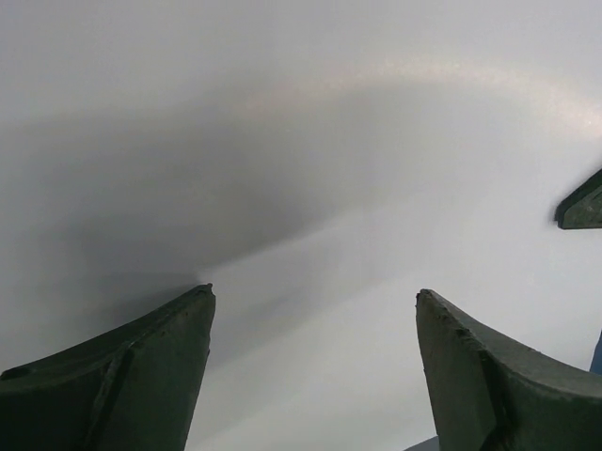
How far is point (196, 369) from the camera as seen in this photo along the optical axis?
0.128m

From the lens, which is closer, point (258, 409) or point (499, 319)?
point (258, 409)

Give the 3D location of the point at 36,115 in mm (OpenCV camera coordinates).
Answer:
(-70, -29, 114)

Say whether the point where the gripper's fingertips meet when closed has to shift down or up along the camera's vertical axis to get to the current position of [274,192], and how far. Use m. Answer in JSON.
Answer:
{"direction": "up", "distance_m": 0.037}

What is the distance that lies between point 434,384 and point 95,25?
136mm

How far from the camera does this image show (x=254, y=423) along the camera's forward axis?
0.673 feet

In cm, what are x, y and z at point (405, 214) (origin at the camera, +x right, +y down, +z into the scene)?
(4.5, -0.5, 17.0)

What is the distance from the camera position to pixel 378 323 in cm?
20.0

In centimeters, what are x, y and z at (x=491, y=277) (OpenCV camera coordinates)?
(10.4, 2.9, 21.2)

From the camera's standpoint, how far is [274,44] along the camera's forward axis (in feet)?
0.402

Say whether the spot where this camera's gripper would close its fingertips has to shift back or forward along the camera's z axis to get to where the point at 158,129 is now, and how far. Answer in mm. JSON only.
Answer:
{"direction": "back", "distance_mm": 24}

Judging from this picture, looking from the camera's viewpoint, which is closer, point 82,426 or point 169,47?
point 82,426

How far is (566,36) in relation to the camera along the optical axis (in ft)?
0.495

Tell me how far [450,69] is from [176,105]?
96mm

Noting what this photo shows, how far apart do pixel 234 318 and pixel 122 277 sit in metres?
0.046

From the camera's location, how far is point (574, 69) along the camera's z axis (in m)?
0.160

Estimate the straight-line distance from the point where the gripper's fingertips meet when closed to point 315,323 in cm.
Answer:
4.1

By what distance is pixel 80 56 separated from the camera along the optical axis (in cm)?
11.1

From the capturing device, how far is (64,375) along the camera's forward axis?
73mm

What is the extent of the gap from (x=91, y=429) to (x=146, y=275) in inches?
2.93

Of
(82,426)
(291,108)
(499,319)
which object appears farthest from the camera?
(499,319)

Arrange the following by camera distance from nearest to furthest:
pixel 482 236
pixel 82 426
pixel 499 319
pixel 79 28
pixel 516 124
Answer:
1. pixel 82 426
2. pixel 79 28
3. pixel 516 124
4. pixel 482 236
5. pixel 499 319

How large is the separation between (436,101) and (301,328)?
112mm

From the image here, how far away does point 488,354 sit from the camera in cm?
8.2

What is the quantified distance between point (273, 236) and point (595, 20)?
155 mm

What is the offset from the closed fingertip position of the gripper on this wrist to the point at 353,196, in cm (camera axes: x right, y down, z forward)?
(1.5, -3.7, 0.9)

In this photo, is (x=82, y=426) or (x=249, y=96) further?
(x=249, y=96)
